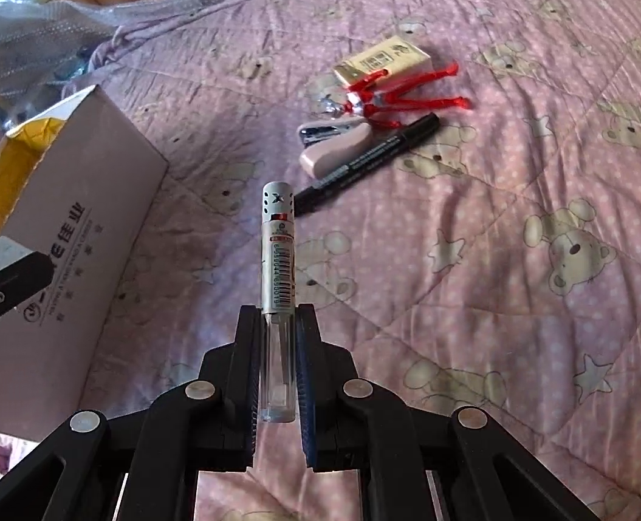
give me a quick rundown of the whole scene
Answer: A black two-jaw gripper is holding a slim clear tube with a barcode label over a quilted cover printed with bears and stars. Behind it are a dark pen, a small pink item, some red-handled pieces and a small gold block. A white carton sits on the left next to some clear plastic wrap.
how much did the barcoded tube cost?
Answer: Can't tell from the photo.
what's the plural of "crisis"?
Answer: The plural of "crisis" is "crises".
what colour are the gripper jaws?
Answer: Black.
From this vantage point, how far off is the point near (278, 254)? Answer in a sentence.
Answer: It's 13.4 cm away.
